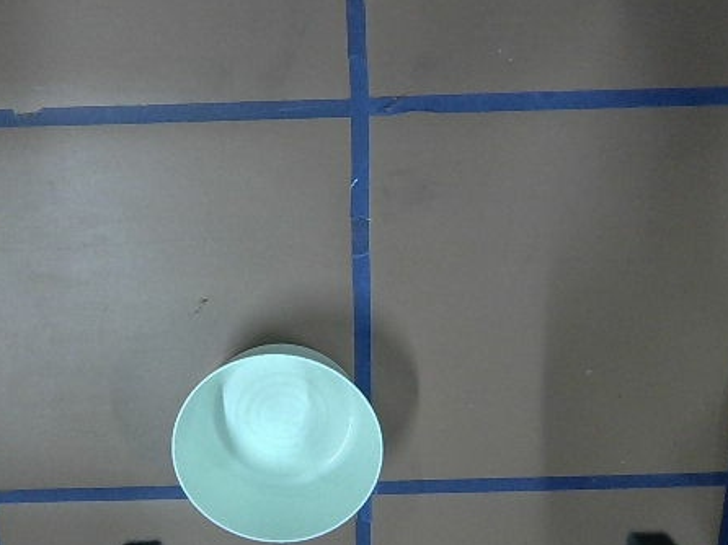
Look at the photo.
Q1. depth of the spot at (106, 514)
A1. Maybe 48.2 centimetres.

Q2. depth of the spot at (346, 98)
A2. Maybe 41.3 centimetres.

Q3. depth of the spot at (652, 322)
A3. Maybe 45.6 centimetres.

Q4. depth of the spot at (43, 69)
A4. Maybe 40.3 centimetres.

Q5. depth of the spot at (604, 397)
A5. Maybe 46.9 centimetres.

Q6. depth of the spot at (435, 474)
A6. Maybe 48.0 centimetres.

